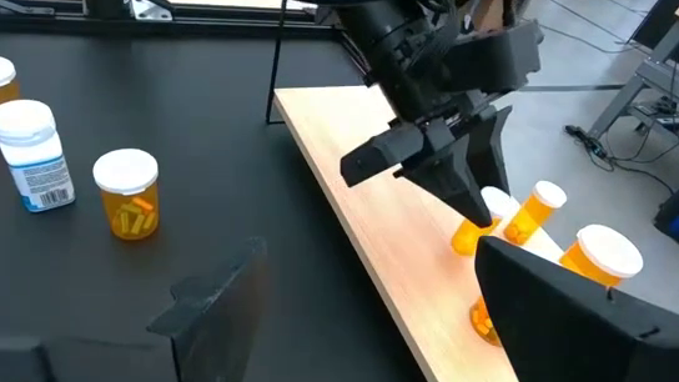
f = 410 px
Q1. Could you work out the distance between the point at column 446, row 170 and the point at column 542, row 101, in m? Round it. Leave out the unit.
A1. 2.84

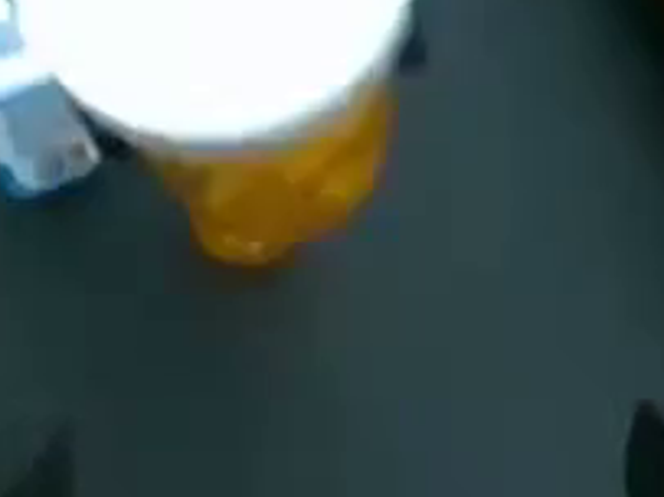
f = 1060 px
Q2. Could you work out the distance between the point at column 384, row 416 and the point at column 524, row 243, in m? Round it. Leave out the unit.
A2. 0.08

